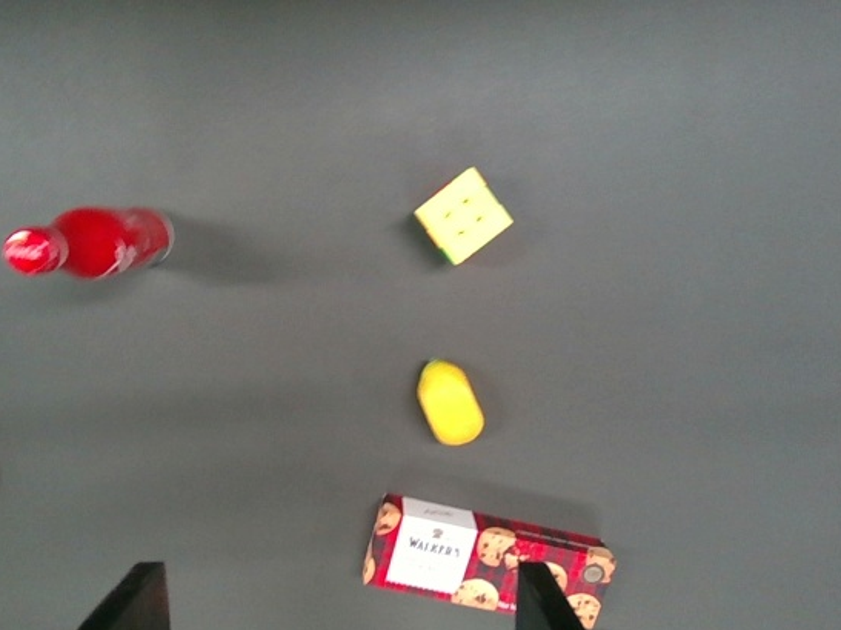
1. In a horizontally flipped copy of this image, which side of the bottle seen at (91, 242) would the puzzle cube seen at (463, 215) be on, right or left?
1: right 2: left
2
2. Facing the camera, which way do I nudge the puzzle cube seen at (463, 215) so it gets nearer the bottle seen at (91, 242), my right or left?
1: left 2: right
2
